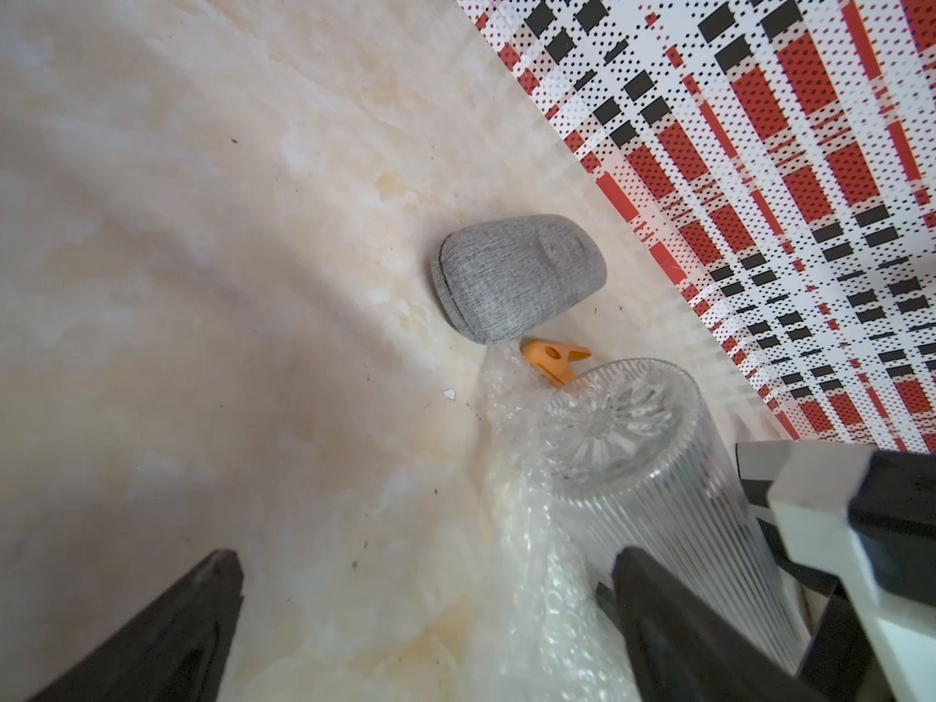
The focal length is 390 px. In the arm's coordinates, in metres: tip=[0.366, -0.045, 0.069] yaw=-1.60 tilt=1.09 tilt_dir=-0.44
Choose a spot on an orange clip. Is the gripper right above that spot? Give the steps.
Orange clip: at (549, 357)
Where the gripper would land: (324, 568)
Gap right in the image ≈ 0.129 m
Gap up in the image ≈ 0.108 m
Image right, in the arm's axes = (cos(yaw), sin(yaw)) = (cos(-1.60), sin(-1.60)) = (-0.029, -1.000)
Image up, in the arm's axes = (-sin(yaw), cos(yaw)) = (1.000, -0.029)
Move = gap right * image right + gap up * image up = 0.129 * (-0.029, -1.000) + 0.108 * (1.000, -0.029) = (0.104, -0.132) m
Target = tip + move = (0.366, -0.045) + (0.104, -0.132) = (0.470, -0.177) m
Distance to move = sqrt(0.104^2 + (-0.132)^2) = 0.168 m
Lined up (within 0.02 m)? 0.168 >= 0.02, so no
